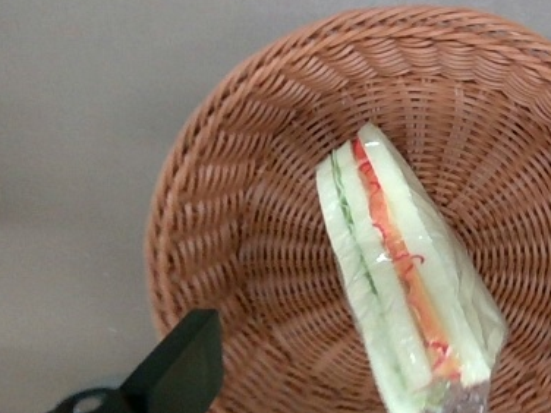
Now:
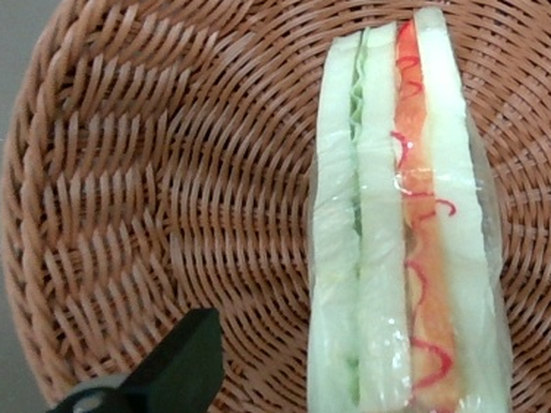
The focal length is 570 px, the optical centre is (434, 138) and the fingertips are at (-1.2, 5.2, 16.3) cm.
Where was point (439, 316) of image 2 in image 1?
[433, 325]
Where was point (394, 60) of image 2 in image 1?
[358, 169]
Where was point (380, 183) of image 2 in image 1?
[377, 260]
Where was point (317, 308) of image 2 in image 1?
[367, 345]
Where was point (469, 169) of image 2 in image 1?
[424, 229]
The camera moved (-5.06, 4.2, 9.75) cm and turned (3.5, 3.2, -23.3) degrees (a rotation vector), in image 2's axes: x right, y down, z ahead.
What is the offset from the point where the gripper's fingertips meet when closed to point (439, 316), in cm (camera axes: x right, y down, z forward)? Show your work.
In image 1: (433, 325)
Lens distortion: small
Without the rotation = (433, 325) rotated by (-3.5, -3.2, 23.3) degrees = (319, 342)
Parallax in x = 319 - 439 = -120 px
Pixels from centre = 319 - 434 = -115 px
Depth = (focal length * move right - pixels from centre * move ahead) / parallax = (570 * (-5.06) - (-115) * 9.75) / (-120) = (-2884.2 - (-1121.25)) / (-120) = -1762.95 / (-120) = 14.7 cm
Right of the camera = (x - centre x) * depth / focal length = (439 - 434) * 14.7 / 570 = 0.1 cm
Down from the camera = (y - centre y) * depth / focal length = (316 - 138) * 14.7 / 570 = 4.6 cm
From the fingertips = (right, down, depth) - fingertips = (0.1, 4.6, 14.7) - (-1.2, 5.2, 16.3) = (1.3, -0.6, -1.6) cm
Would closing now pinch that exact spot? yes
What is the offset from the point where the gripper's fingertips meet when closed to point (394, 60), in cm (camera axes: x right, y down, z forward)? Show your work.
In image 1: (358, 169)
Lens distortion: small
Without the rotation = (358, 169) rotated by (-3.5, -3.2, 23.3) degrees = (313, 164)
Parallax in y = 164 - 60 = 104 px
Pixels from centre = 164 - 138 = 26 px
Depth = (focal length * move down - pixels from centre * move ahead) / parallax = (570 * 4.2 - 26 * 9.75) / 104 = (2394 - 253.5) / 104 = 2140.5 / 104 = 20.6 cm
Right of the camera = (x - centre x) * depth / focal length = (394 - 434) * 20.6 / 570 = -1.4 cm
Down from the camera = (y - centre y) * depth / focal length = (60 - 138) * 20.6 / 570 = -2.8 cm
From the fingertips = (right, down, depth) - fingertips = (-1.4, -2.8, 20.6) - (-1.2, 5.2, 16.3) = (-0.2, -8.0, 4.3) cm
Would closing now pinch that exact spot? no
